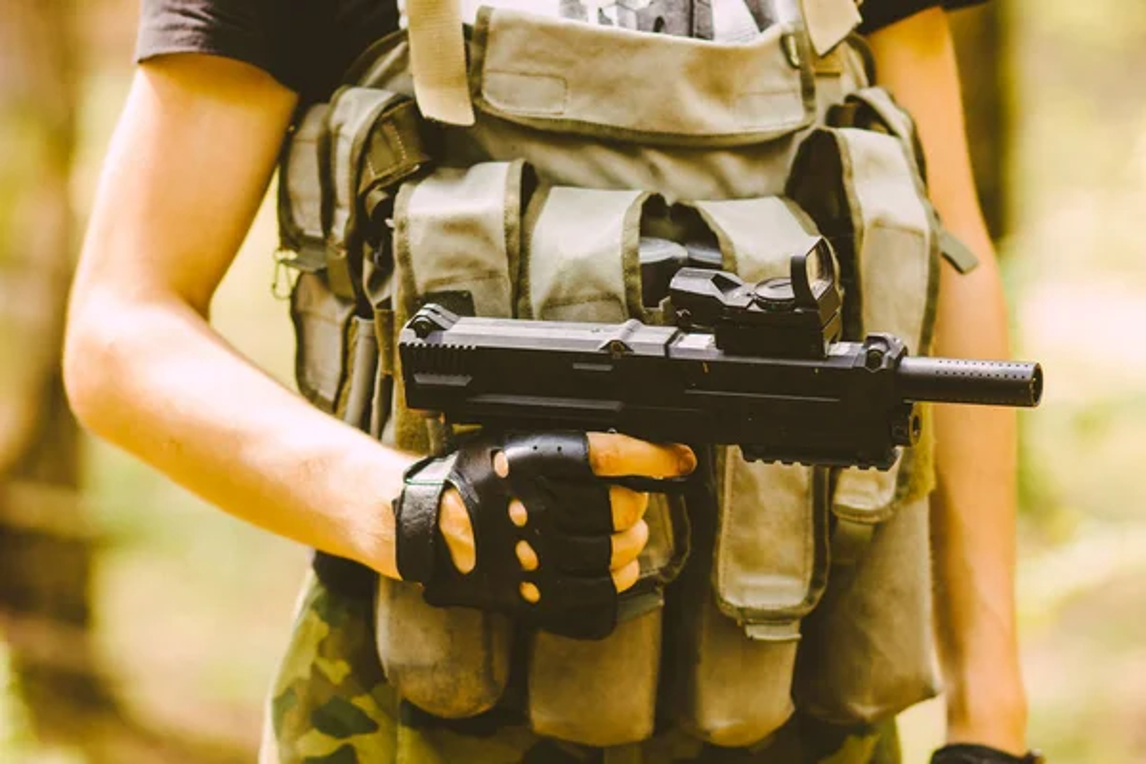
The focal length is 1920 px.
**Question:** Width across the fingerless tactical glove at [497, 537], please. Reply in plain English.
**Answer:** To grasp the fingerless tactical glove at [497, 537], the gripper must open about 117 millimetres.

**Question:** For my lab report, what is the width of the gun barrel? Reply in plain English.
**Answer:** The gun barrel measures 23 millimetres across.

**Question:** How long is the gun barrel, as best you can tell? Reply in plain English.
**Answer:** Physically, the gun barrel is about 82 millimetres in length.

**Question:** What's the distance between the fingerless tactical glove at [497, 537] and the submachine gun at [703, 371]? Reply in plain English.
**Answer:** The distance from the fingerless tactical glove at [497, 537] to the submachine gun at [703, 371] is 163 millimetres.

**Question:** How far does the submachine gun extend at its longest? Reply in plain English.
**Answer:** In real life, the submachine gun is about 379 millimetres long.

**Question:** How far does the camera sit from the fingerless tactical glove at [497, 537]? Reply in plain English.
**Answer:** The range from the camera to the fingerless tactical glove at [497, 537] is 1175 millimetres.

